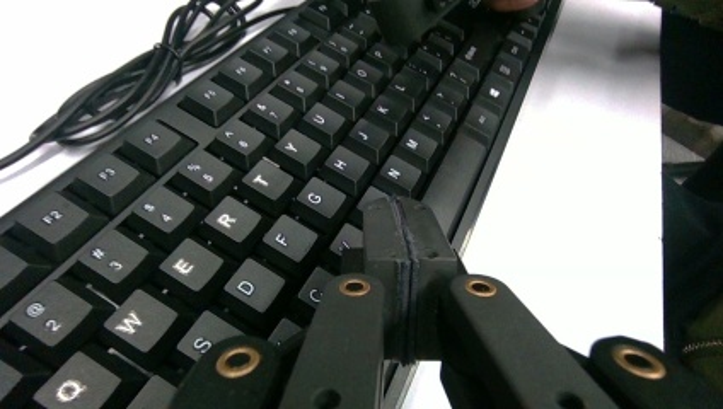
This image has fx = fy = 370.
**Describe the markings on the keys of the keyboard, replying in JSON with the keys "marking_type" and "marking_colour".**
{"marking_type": "printed letters, numbers and symbols", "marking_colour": "white"}

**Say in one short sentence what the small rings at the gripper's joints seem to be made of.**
They seem to be made of a brass-like metal.

**how far past the spot at pixel column 98, row 367 is the spot at pixel column 31, row 33, depth-wise
A rough figure will do. Reply in plain English.**
The spot at pixel column 31, row 33 sits 82 mm further back.

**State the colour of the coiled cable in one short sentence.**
The coiled cable is black.

**So how far away from us is the spot at pixel column 307, row 132 in this picture? A rough figure will do. Reply in plain English.**
It's 151 mm away.

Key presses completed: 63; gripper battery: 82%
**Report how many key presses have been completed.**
63 key presses

**In this picture, how far from the camera is the black plastic keyboard seen at column 282, row 171? A rough figure will do. Reply in plain English.**
Somewhere near 134 mm.

